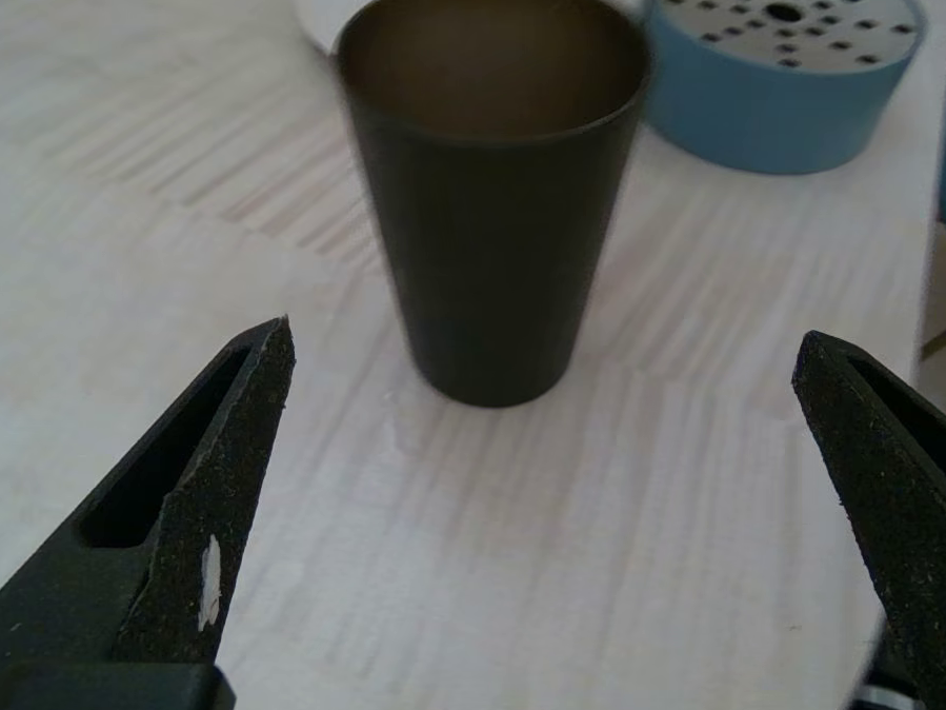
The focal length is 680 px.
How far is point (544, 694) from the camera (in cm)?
19.2
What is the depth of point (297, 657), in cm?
19.9
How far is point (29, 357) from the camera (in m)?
0.274
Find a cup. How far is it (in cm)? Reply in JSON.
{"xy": [489, 192], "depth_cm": 16.5}
